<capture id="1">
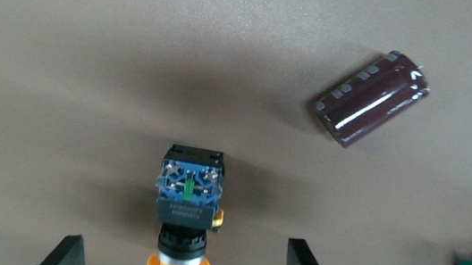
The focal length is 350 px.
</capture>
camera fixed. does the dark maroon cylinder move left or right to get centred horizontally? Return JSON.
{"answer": "left"}
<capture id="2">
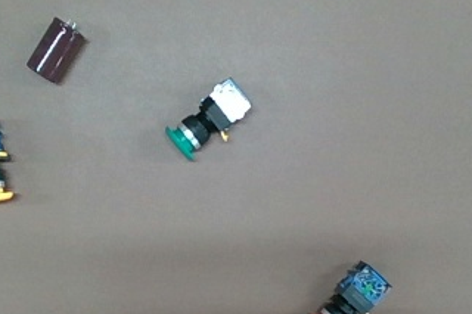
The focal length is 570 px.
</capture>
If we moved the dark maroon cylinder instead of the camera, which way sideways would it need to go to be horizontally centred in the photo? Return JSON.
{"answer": "right"}
